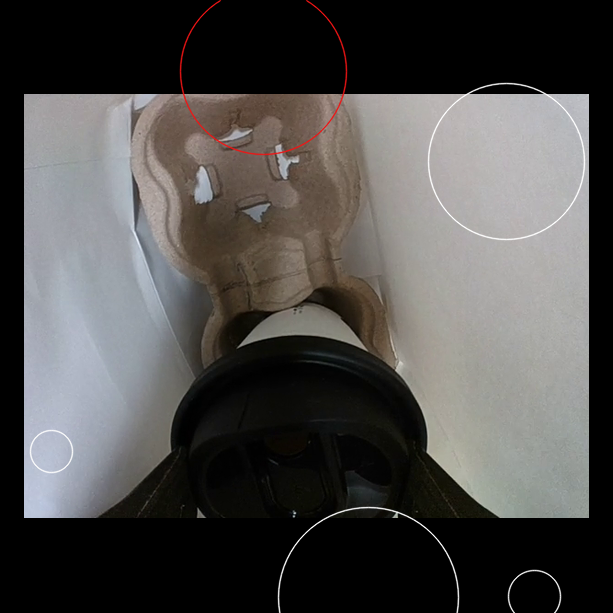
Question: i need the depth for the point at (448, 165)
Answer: The point at (448, 165) lies at roughly 12.9 cm from the camera.

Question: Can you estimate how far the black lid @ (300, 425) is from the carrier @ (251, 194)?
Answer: The 3D distance between the carrier @ (251, 194) and the black lid @ (300, 425) comes to 11.5 cm.

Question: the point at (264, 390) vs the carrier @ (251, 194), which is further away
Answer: Of the point at (264, 390) and the carrier @ (251, 194), the one sitting further away is the carrier @ (251, 194).

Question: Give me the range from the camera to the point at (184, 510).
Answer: Along the camera's viewing axis, the point at (184, 510) is 6.6 cm out.

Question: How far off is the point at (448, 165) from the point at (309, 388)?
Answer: The real-world distance between the point at (309, 388) and the point at (448, 165) is approximately 12.2 cm.

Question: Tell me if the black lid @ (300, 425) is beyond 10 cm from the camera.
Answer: Nope.

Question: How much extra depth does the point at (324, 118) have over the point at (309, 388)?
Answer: Along the optical axis, the point at (324, 118) is offset behind the point at (309, 388) by 5.2 cm.

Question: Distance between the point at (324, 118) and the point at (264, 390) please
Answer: The actual distance between the point at (324, 118) and the point at (264, 390) is close to 12.2 cm.

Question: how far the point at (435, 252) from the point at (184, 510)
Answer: The 3D distance between the point at (435, 252) and the point at (184, 510) comes to 15.7 cm.

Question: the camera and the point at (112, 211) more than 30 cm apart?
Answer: Nope.

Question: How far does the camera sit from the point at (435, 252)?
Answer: Seen from the camera, the point at (435, 252) lies at a depth of 15.6 cm.

